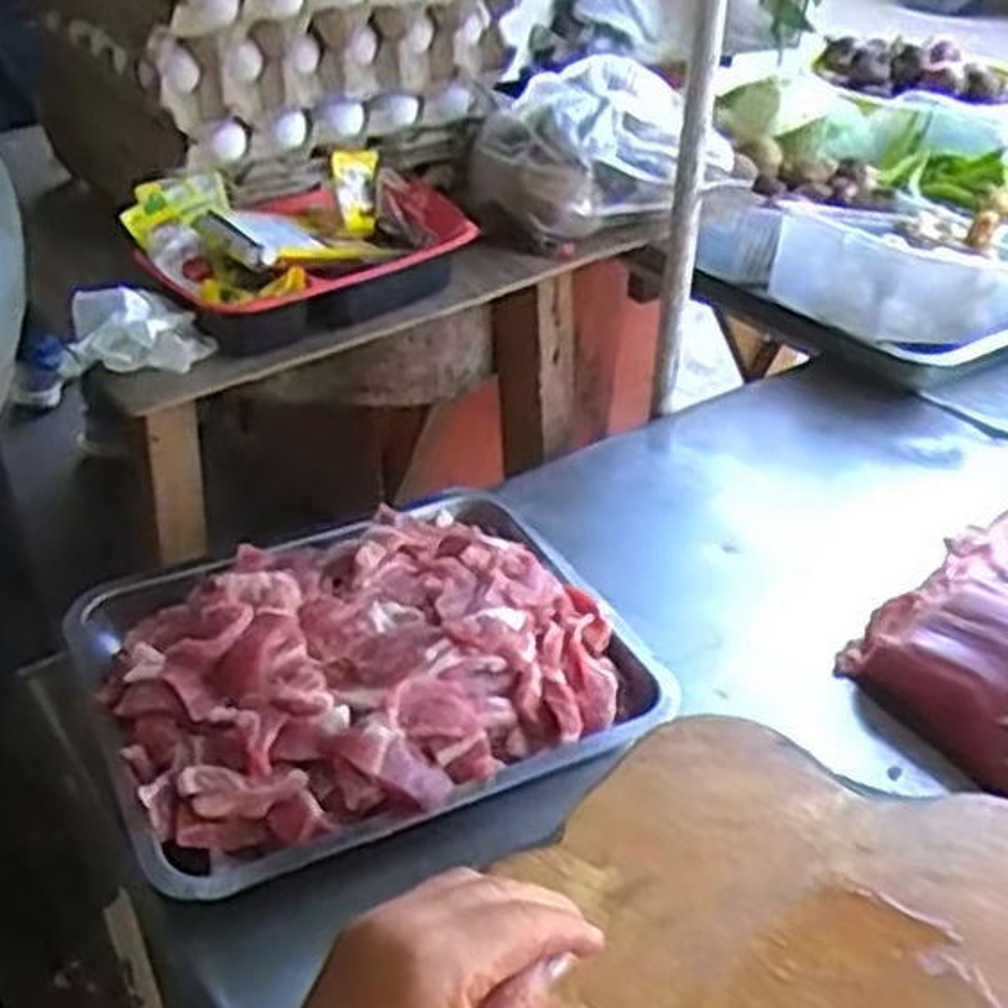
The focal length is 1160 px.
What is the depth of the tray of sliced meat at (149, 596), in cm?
67.9
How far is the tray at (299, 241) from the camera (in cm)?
81.2
